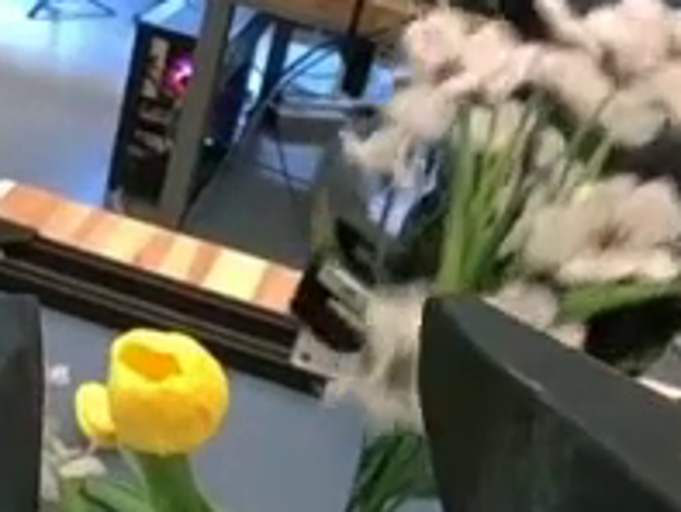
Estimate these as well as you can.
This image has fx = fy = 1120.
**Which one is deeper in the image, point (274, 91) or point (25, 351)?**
point (274, 91)

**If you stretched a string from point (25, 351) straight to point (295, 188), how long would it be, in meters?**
about 2.79 m

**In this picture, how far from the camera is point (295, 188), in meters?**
about 2.87 m

